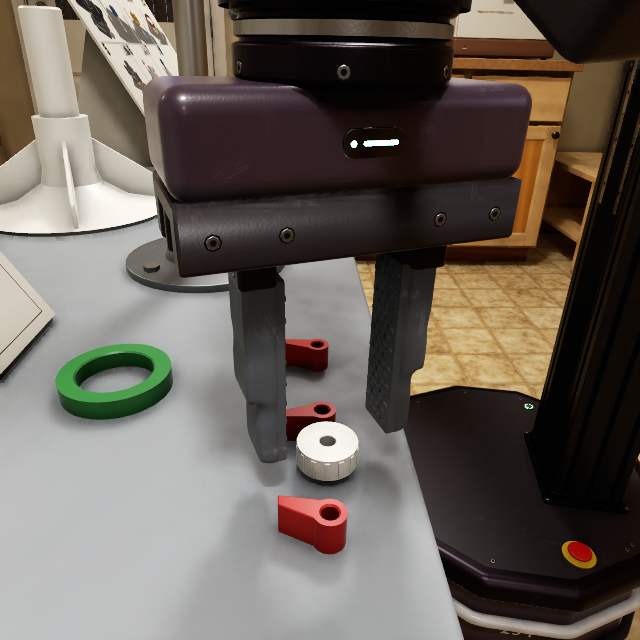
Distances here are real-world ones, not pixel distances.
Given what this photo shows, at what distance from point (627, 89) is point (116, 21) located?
706mm

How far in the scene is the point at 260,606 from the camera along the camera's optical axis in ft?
0.555

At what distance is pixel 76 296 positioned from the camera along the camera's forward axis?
1.231ft

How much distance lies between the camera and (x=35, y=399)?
0.870 ft

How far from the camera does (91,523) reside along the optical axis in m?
0.197

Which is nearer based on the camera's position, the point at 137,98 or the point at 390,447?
the point at 390,447

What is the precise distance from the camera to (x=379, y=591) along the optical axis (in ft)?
0.573

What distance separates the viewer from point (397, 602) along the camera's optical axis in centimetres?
17.1

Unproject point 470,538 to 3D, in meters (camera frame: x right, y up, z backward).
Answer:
(0.230, -0.334, -0.809)

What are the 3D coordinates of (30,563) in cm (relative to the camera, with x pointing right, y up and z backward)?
(-9.9, -8.3, -18.1)

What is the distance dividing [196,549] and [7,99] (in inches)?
124.89

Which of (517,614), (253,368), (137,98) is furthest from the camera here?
(517,614)

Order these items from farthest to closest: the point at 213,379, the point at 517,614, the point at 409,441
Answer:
the point at 409,441 > the point at 517,614 > the point at 213,379

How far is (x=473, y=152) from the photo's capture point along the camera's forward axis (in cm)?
15.8

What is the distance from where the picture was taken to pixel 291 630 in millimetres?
162

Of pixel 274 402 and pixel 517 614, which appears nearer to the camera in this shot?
pixel 274 402

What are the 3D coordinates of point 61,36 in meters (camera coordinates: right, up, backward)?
(-0.244, 0.267, -0.498)

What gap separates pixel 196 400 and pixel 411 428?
83.1 cm

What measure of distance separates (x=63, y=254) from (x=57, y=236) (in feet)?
0.177

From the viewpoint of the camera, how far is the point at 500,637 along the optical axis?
2.655 ft

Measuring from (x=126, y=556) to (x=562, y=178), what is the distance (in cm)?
322.3

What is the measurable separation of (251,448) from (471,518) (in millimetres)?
714

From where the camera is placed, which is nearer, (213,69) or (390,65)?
(390,65)
